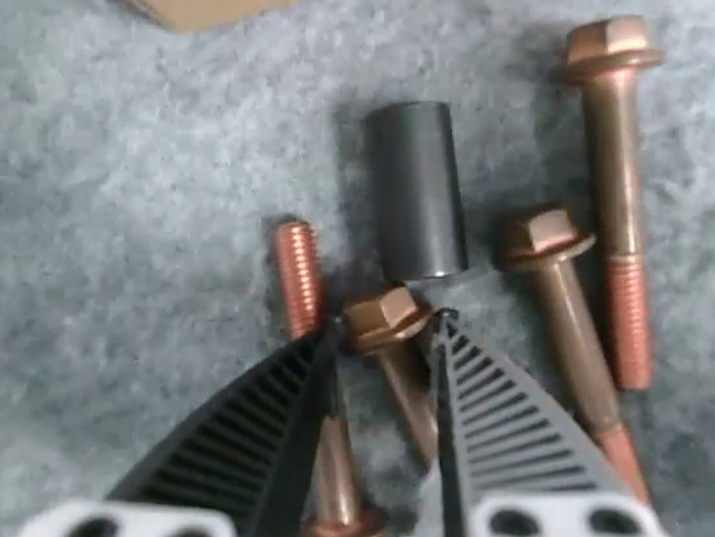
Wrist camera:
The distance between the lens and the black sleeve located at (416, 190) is 11.4 cm.
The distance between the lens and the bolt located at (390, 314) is 11.6 cm.
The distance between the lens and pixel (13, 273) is 13.6 cm.
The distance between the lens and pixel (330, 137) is 12.9 cm.
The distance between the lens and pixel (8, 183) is 13.5 cm.
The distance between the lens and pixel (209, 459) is 9.2 cm.
